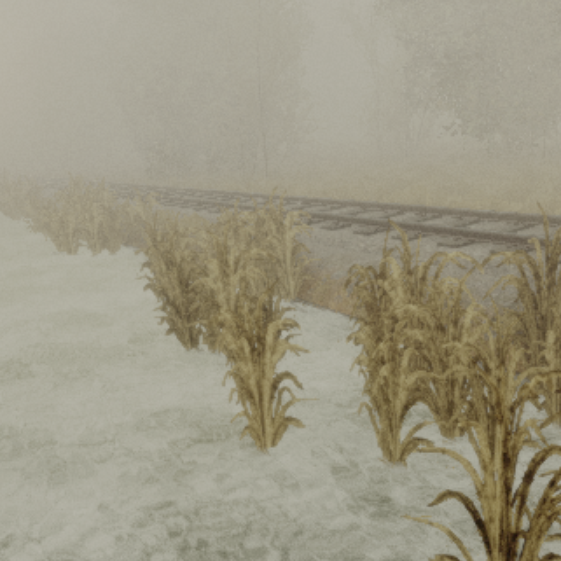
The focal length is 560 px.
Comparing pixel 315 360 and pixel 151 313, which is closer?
pixel 315 360

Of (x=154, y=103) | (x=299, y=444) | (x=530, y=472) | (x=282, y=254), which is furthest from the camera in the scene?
(x=154, y=103)

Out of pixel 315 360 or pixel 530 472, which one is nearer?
pixel 530 472

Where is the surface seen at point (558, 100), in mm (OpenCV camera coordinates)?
(9908, -6480, 22159)

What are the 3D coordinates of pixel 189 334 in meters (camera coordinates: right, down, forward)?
(-1.36, 0.80, 8.02)

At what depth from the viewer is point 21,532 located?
15.1ft

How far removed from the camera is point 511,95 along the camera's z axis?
22241 mm

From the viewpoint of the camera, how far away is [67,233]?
15325 millimetres

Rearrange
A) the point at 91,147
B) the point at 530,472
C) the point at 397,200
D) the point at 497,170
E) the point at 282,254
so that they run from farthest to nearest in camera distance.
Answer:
the point at 91,147
the point at 497,170
the point at 397,200
the point at 282,254
the point at 530,472

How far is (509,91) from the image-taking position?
23.1 m

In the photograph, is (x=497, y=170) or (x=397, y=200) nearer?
(x=397, y=200)

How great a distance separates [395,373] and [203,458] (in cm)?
219

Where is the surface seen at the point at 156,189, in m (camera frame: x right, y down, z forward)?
(-5.36, -3.82, 23.42)

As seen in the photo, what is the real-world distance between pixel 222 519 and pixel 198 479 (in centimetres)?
67

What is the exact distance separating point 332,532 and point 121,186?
2458cm

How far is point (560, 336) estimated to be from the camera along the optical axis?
5.50 m

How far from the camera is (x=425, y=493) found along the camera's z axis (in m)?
4.99

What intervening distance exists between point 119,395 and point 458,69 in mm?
19319
